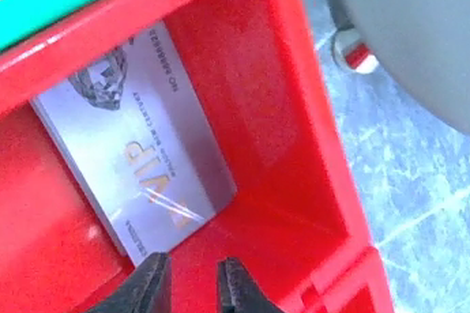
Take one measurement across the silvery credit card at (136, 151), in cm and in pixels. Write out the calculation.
True size ≈ 5.8 cm
Edges: (81, 185), (204, 112)
Size in pixels = sqrt((204 - 81)^2 + (185 - 112)^2) = 143 px
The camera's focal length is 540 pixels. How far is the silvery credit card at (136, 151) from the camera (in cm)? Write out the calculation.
Depth = focal length * true size / size in pixels = 540 * 5.8 / 143 = 21.9 cm
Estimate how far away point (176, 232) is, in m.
0.226
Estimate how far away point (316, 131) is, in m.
0.168
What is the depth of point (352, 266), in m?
0.193
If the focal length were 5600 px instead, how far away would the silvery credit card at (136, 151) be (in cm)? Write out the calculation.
Depth = focal length * true size / size in pixels = 5600 * 5.8 / 143 = 227.1 cm
